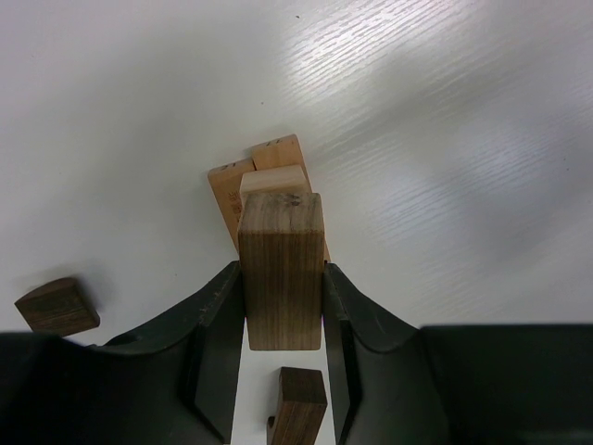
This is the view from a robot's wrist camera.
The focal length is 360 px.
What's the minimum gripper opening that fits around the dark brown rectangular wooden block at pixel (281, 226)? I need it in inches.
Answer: 1.1 in.
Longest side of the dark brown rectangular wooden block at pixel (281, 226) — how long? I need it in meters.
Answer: 0.062 m.
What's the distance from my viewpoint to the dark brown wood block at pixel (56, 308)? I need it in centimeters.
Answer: 20.2 cm.
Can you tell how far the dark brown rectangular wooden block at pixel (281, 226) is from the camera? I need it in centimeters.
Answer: 12.3 cm.
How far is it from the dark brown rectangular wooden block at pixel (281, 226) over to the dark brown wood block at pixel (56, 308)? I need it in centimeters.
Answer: 16.0 cm.
